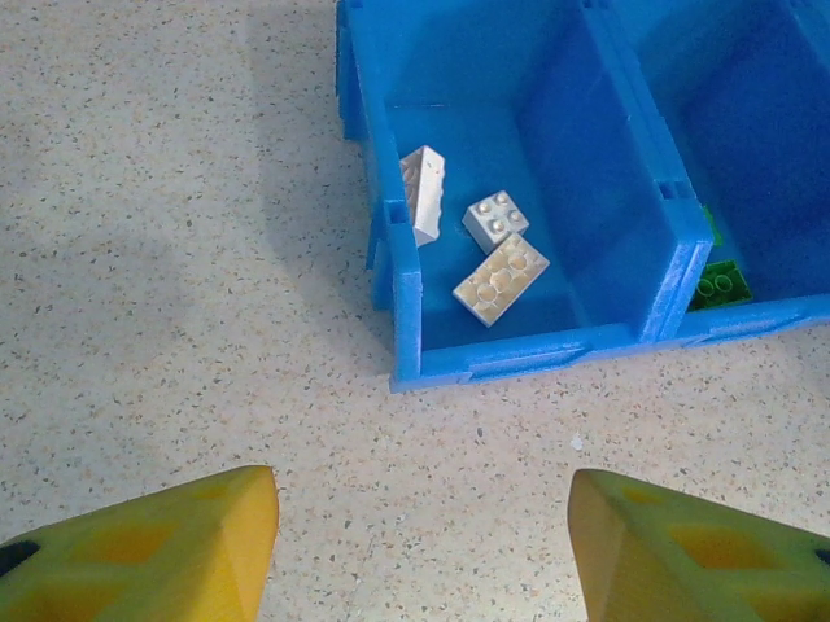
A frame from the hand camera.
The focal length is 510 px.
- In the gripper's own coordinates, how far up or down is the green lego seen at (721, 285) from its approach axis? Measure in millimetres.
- 74 mm down.
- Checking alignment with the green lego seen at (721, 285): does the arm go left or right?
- Right.
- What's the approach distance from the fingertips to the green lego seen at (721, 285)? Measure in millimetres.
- 262 mm.
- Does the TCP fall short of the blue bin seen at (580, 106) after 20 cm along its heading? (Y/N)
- Y.
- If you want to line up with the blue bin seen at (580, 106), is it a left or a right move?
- Right.
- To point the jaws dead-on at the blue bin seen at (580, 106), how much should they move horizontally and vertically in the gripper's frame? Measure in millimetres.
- 98 mm right, 43 mm up.
